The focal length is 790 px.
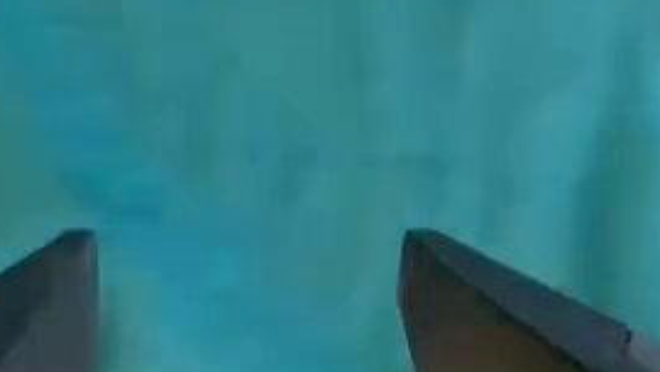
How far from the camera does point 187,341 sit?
22.9cm

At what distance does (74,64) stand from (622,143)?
0.536 ft

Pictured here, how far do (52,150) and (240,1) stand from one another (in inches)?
2.85

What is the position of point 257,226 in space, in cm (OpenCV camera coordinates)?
(-2.2, 1.2, 23.4)

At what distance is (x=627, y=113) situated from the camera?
0.248 meters

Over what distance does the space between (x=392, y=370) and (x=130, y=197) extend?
0.298 ft

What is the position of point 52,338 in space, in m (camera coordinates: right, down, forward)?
(-0.028, 0.016, 0.078)

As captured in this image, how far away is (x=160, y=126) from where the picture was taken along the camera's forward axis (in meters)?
0.232

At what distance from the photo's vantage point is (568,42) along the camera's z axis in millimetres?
247

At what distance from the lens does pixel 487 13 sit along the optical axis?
0.244 metres

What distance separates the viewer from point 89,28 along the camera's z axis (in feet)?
0.754

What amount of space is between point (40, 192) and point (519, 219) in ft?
0.463

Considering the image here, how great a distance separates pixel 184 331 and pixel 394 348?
0.200 ft

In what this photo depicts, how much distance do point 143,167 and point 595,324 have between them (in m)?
0.170

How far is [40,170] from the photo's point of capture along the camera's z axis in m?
0.227

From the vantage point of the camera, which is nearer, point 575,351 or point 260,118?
point 575,351

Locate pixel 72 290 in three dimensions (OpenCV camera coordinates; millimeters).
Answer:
(-28, 12, 85)

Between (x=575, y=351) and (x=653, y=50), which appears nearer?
(x=575, y=351)

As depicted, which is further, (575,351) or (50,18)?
(50,18)

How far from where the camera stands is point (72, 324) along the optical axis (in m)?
0.086

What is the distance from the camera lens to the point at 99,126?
0.752ft
